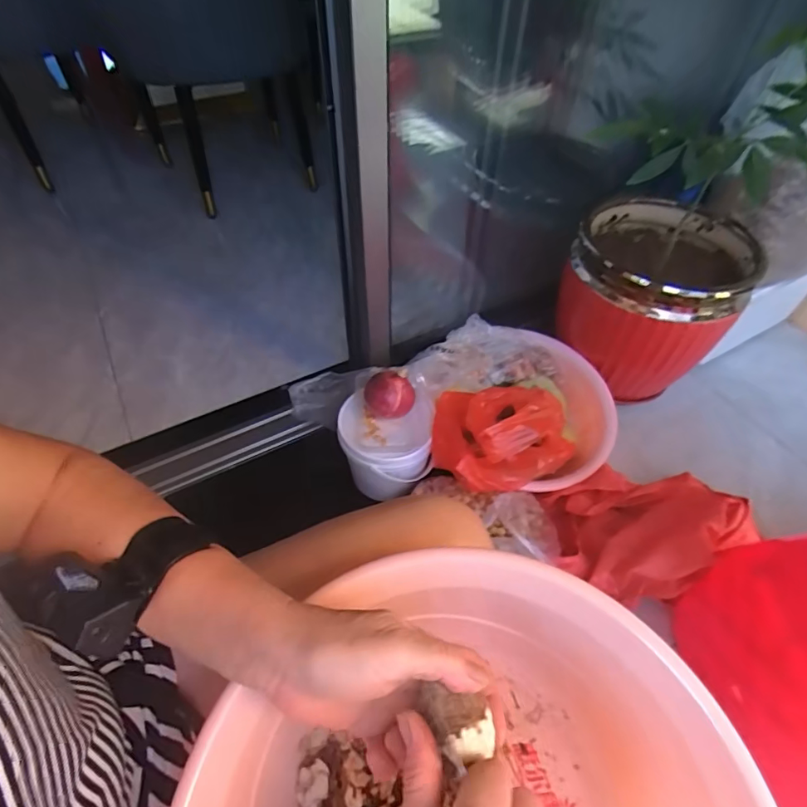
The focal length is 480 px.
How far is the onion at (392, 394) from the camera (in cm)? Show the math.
Opposite edges: (363, 393), (415, 393)
Real size ~ 8.3 cm
Size in the image = 415 - 363 = 52 px
Distance = focal length * real size / size in the image = 480 * 8.3 / 52 = 76.6 cm
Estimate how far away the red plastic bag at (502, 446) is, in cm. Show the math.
Opposite edges: (431, 446), (574, 446)
Real size ~ 21.6 cm
Size in the image = 574 - 431 = 143 px
Distance = focal length * real size / size in the image = 480 * 21.6 / 143 = 72.5 cm
